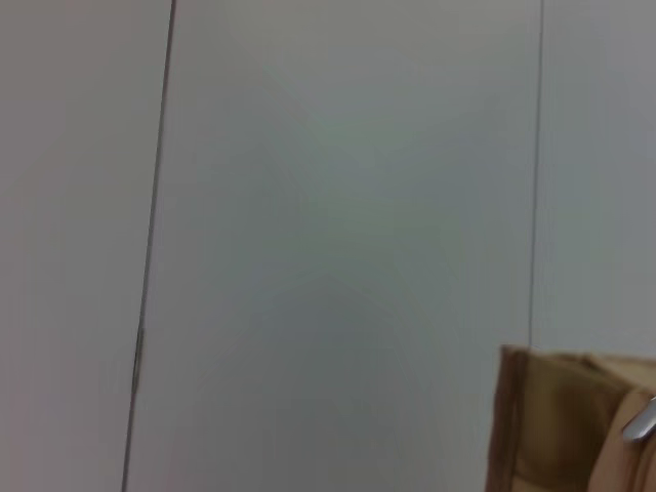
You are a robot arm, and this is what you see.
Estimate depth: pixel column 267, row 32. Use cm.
47.1 centimeters.
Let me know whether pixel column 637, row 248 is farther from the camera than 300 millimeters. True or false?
True.
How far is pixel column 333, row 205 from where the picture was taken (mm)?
500 millimeters.
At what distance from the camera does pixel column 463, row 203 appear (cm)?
57.2 centimeters.
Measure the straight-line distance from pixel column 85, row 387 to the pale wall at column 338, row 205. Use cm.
22.9 centimeters.
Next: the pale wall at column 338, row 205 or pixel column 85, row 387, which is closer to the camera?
Pixel column 85, row 387.
